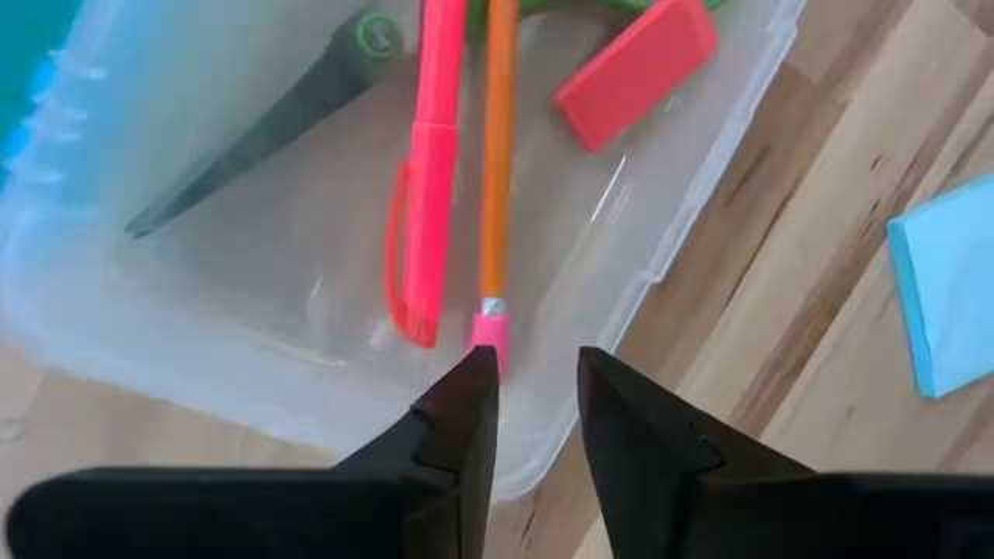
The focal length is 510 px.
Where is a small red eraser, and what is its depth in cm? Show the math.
Position in the image: (663, 47)
Opposite edges: (614, 41), (664, 96)
Apparent size = √((664 - 614)² + (96 - 41)²) = 74 px
Real size ≈ 2.1 cm
Depth = focal length × real size / apparent size = 510 × 2.1 / 74 = 14.5 cm
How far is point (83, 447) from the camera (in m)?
0.15
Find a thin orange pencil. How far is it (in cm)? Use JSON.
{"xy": [491, 326], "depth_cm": 14.7}
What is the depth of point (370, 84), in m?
0.14
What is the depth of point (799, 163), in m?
0.17
